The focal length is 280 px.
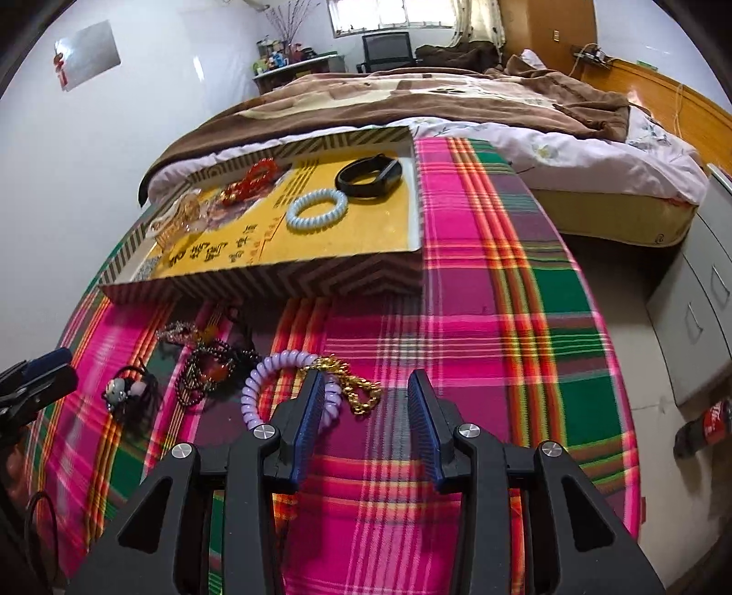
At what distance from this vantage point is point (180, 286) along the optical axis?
0.581 ft

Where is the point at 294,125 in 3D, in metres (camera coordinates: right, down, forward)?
(-0.186, -0.488, 0.624)

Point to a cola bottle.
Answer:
(705, 426)

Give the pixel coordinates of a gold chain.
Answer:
(356,385)

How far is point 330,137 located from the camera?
29.5 cm

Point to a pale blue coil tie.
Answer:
(316, 208)

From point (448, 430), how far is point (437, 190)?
0.712 ft

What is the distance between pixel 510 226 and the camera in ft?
0.63

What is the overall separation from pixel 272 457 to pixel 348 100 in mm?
1041

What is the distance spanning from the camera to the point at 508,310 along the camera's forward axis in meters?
0.15

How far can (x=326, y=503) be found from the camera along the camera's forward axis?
4.00 inches

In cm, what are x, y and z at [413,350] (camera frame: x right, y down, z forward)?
(2.6, 2.2, 14.4)

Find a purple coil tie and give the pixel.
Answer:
[270, 380]

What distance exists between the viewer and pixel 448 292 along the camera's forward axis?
163mm

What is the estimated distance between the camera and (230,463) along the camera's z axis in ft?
0.20

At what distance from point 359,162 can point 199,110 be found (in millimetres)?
1973

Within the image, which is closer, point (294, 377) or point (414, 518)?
point (414, 518)

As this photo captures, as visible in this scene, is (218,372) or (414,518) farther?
(218,372)

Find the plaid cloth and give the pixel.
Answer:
(503, 321)

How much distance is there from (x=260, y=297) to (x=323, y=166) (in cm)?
20.1

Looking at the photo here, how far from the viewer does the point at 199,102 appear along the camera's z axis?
4.279ft

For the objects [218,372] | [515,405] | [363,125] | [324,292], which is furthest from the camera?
[363,125]

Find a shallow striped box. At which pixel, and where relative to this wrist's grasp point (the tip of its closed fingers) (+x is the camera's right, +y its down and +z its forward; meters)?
[275, 279], offset (-0.054, -0.053, 0.033)
